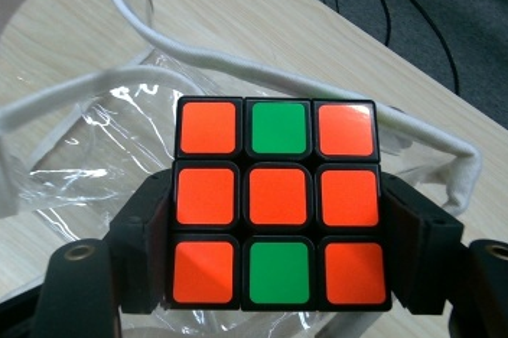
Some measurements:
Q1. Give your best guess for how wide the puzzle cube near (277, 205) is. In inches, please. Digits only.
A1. 2.1

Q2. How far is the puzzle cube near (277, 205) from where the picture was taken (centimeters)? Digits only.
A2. 8.1

